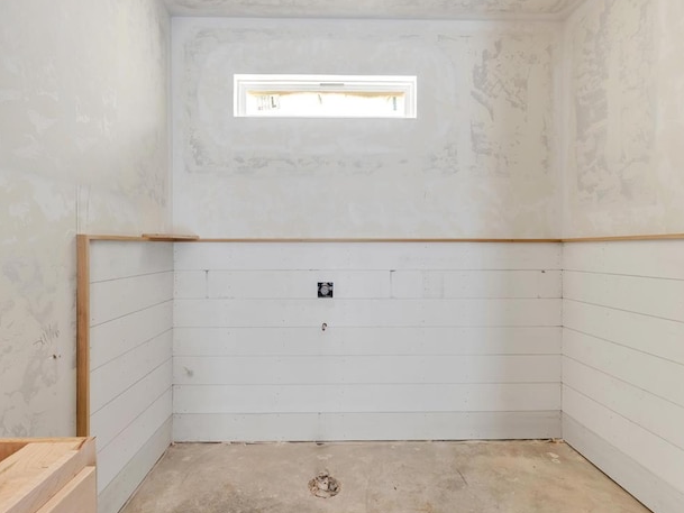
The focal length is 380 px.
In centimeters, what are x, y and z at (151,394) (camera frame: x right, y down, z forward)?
(-99, 71, 196)

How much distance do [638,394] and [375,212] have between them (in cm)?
156

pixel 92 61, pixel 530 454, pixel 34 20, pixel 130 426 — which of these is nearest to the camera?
pixel 34 20

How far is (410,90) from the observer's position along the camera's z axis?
7.66 feet

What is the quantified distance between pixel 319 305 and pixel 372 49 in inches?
61.5

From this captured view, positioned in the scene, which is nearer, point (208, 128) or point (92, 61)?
point (92, 61)

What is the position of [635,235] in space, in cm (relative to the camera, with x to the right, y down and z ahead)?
(137, -10, 181)

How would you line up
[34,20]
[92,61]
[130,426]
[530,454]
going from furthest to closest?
[530,454]
[130,426]
[92,61]
[34,20]

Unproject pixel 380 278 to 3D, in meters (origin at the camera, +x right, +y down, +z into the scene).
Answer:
(0.23, 0.13, 2.29)

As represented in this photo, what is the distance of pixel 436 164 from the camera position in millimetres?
2309

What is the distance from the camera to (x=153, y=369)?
6.51 ft

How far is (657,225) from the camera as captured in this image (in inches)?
68.2

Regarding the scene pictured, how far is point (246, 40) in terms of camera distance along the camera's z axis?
7.42 ft

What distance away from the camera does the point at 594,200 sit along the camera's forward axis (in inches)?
82.8

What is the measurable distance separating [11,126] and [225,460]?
1.80 metres

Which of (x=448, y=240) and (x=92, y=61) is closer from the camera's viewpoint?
(x=92, y=61)

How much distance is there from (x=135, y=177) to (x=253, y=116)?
0.80 metres

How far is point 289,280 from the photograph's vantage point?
227cm

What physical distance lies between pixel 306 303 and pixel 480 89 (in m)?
1.65

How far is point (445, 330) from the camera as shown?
2.30 metres

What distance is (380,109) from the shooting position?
2.36m

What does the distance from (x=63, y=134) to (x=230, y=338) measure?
1.35 m
